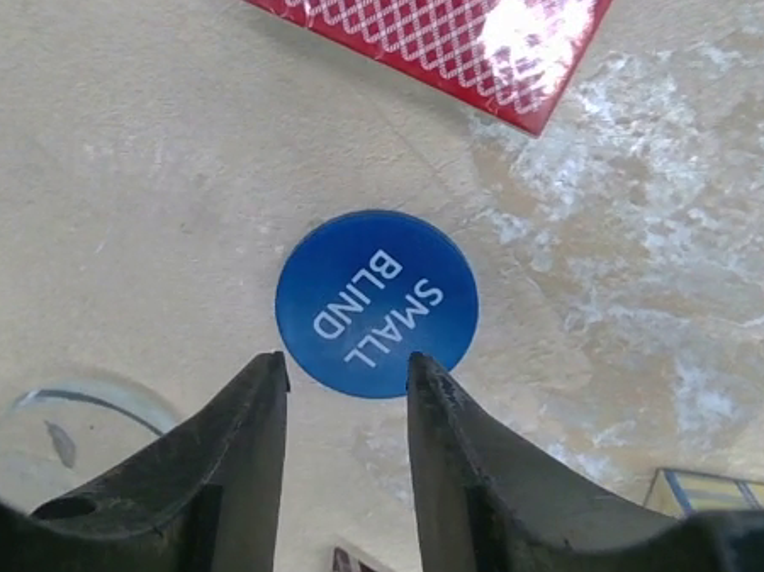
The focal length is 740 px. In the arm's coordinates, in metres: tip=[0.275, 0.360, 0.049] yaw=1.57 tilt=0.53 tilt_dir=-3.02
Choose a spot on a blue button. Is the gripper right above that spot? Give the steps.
Blue button: at (376, 280)
Where the gripper would land: (351, 356)
Error right in the image ≈ 0.005 m
Error up in the image ≈ 0.019 m
Image right, in the arm's axes = (cos(yaw), sin(yaw)) = (cos(1.57), sin(1.57)) = (0.001, 1.000)
Image up, in the arm's axes = (-sin(yaw), cos(yaw)) = (-1.000, 0.001)
Move = error right × image right + error up × image up = 0.005 × (0.001, 1.000) + 0.019 × (-1.000, 0.001) = (-0.019, 0.005) m
New position = tip + move = (0.275, 0.360) + (-0.019, 0.005) = (0.256, 0.365) m
Length of the move = √((-0.019)² + 0.005²) = 0.01965 m
Lined up (within 0.02 m)? 0.01965 < 0.02, so yes
